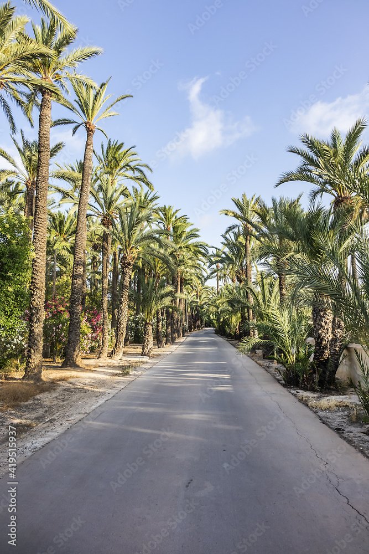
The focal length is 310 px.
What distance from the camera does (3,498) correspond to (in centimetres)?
340

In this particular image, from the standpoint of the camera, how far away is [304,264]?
24.6ft

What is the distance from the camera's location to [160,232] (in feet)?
54.7

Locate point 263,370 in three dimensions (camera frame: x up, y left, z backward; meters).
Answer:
(-3.79, -3.22, -12.61)

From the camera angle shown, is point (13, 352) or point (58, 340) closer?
point (13, 352)

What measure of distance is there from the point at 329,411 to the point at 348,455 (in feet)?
7.96

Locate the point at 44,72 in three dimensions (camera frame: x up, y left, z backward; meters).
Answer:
(6.91, 4.73, -10.47)

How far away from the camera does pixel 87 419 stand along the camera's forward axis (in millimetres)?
6203

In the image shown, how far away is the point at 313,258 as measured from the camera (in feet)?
30.0

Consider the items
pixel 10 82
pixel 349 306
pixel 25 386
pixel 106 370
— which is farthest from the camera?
pixel 106 370

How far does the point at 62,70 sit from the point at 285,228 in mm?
9499

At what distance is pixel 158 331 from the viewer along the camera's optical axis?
23.0m

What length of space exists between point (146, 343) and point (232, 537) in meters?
15.2

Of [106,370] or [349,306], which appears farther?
[106,370]

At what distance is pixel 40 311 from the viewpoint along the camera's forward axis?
9523 millimetres

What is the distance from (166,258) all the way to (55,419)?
1243 centimetres

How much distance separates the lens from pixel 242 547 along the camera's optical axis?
271cm

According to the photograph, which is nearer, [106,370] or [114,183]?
[106,370]

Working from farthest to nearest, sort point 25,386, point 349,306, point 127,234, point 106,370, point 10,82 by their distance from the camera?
point 127,234 > point 106,370 > point 10,82 > point 25,386 > point 349,306

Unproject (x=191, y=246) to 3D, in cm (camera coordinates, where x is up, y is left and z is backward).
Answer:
(290, -63, -2925)

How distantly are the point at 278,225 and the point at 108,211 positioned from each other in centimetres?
951

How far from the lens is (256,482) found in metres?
3.75

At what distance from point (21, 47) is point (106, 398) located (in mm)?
10085
